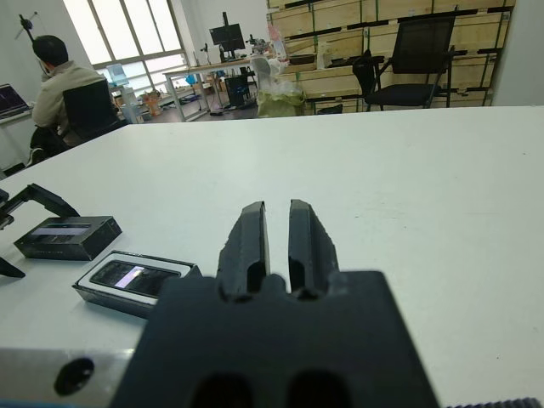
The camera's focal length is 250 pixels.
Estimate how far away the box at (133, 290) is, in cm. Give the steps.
True span ≈ 5.6 cm
Edge pixels: (129, 314), (141, 255)
Span in pixels = √((141 - 129)² + (314 - 255)²) = 60 px
Depth = focal length · true span / span in pixels = 250 · 5.6 / 60 = 23.3 cm
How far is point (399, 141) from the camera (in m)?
0.438
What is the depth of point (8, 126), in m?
2.138
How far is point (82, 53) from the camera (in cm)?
317.5
